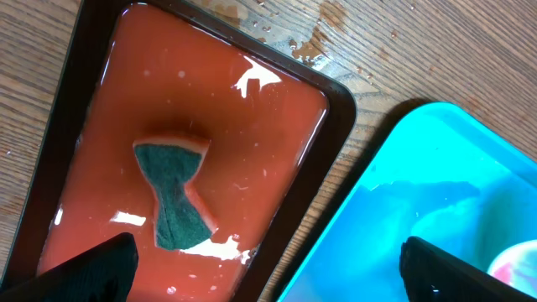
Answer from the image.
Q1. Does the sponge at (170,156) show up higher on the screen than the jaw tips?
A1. yes

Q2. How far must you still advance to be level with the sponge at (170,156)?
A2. approx. 4.0 inches

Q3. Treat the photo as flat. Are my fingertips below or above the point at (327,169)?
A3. below

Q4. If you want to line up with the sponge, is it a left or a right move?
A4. left

